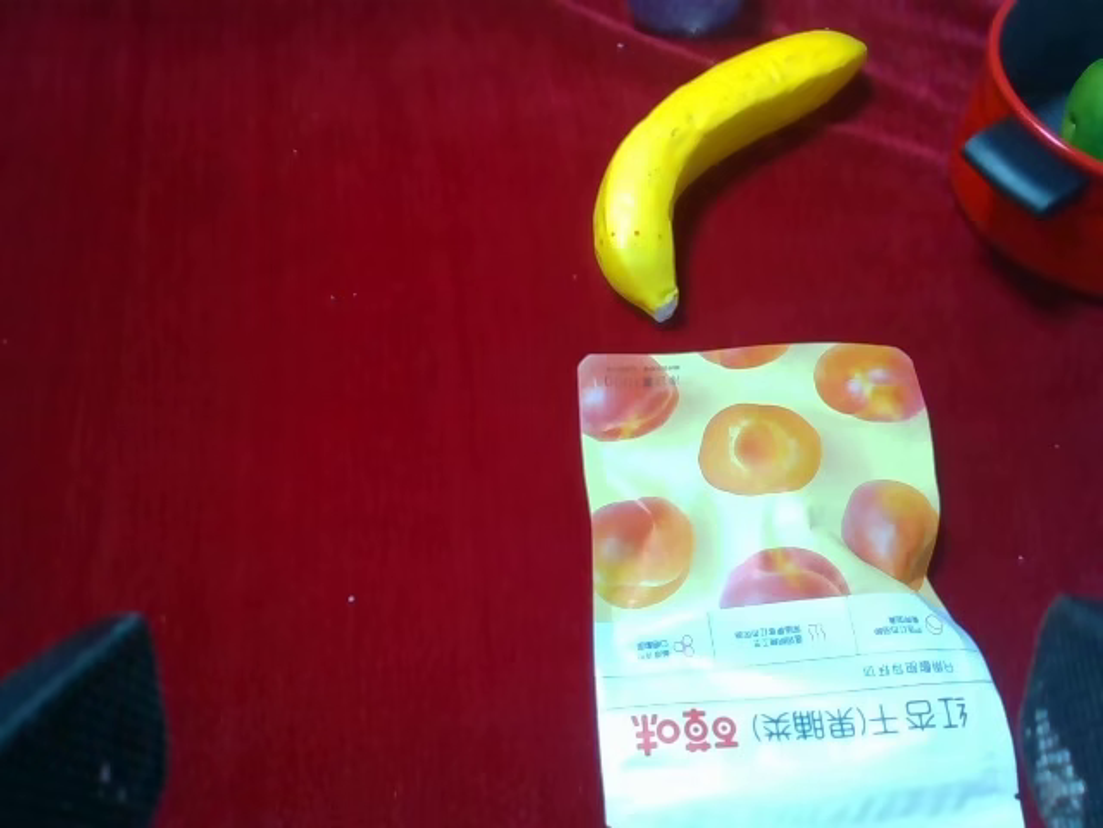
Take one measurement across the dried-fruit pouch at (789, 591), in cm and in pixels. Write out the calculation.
Real span ≈ 12.0 cm
Endpoints: (594, 603), (928, 583)
Apparent span = √((928 − 594)² + (603 − 583)²) = 335 px
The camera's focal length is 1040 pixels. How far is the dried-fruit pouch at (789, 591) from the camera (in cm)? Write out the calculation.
Depth = focal length × real span / apparent span = 1040 × 12.0 / 335 = 37.3 cm
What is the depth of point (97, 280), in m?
0.444
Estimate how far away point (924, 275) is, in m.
0.465
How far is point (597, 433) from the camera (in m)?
0.410
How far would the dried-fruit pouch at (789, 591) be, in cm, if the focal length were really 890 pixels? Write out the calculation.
Depth = focal length × real span / apparent span = 890 × 12.0 / 335 = 31.9 cm
